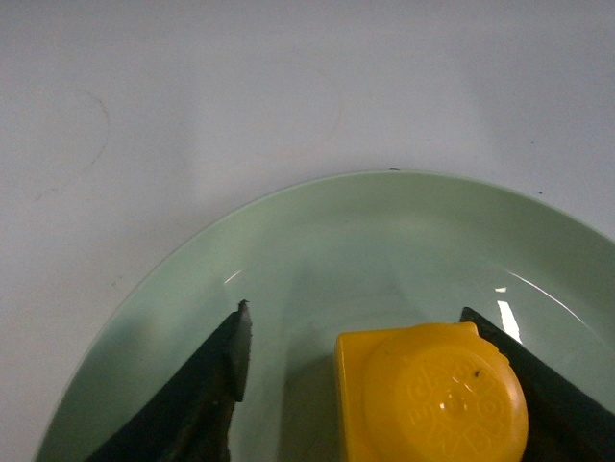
Guess how far the pale green plate located at (384,242) is from the lens. Measure in metres.
about 0.125 m
Depth of the yellow block located at (428,398) from the viewer, in metres?
about 0.063 m
Estimate how far from the lens the point at (218,47) is. Measure in metres.
about 0.179 m
At what distance from the camera does the point at (103,73) appear, in metres?
about 0.173 m
What depth would a depth sensor at the camera report for the point at (427,223), in metres?
about 0.125 m
